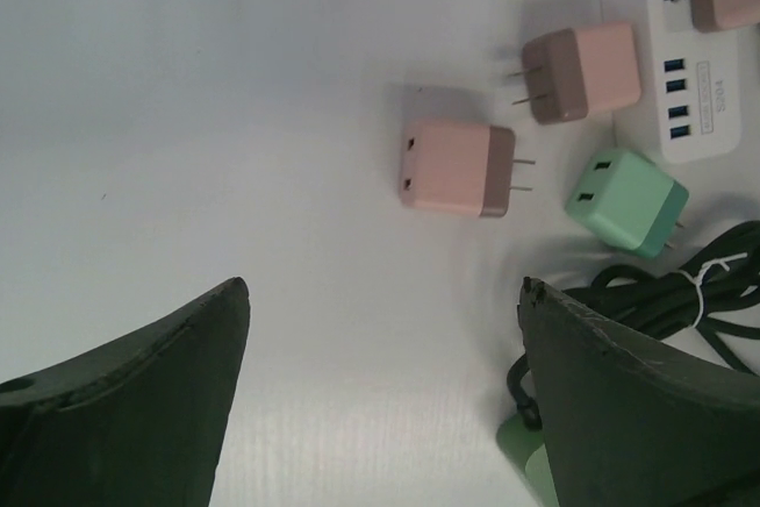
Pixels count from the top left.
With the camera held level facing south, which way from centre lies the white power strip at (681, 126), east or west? west
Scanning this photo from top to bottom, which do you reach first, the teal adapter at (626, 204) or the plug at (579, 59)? the plug
